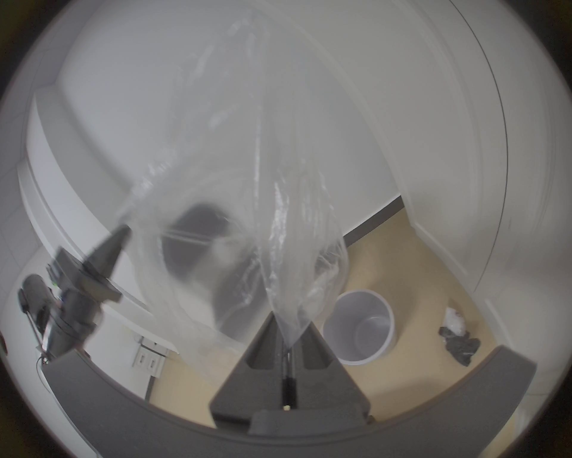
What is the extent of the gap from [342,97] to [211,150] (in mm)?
599

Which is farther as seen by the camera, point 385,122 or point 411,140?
point 385,122

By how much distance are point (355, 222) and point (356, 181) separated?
24.1cm

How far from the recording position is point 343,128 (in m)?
0.556

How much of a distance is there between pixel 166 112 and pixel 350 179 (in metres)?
0.928

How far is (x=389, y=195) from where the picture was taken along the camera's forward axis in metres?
0.731

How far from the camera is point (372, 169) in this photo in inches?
25.85

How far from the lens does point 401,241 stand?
2.181ft

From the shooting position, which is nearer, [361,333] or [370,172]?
[361,333]

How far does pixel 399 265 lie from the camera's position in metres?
0.604

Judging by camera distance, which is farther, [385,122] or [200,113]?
[200,113]

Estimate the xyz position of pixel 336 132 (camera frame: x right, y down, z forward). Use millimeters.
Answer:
(216, -414, 567)

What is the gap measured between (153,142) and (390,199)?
1.271 meters

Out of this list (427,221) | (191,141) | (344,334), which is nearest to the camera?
(427,221)

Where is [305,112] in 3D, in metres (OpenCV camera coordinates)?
(0.081, -0.469, 0.522)

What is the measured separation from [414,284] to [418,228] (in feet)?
0.757

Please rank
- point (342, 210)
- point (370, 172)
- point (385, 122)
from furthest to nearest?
point (342, 210) > point (370, 172) > point (385, 122)

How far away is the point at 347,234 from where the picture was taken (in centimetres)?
86.0

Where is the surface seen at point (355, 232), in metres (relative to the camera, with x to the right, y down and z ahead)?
(0.410, 0.015, 0.853)

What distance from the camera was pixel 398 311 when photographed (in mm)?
484

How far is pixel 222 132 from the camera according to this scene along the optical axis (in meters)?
0.562

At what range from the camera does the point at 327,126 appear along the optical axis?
0.555 m

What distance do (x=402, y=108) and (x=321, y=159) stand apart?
1.455 feet
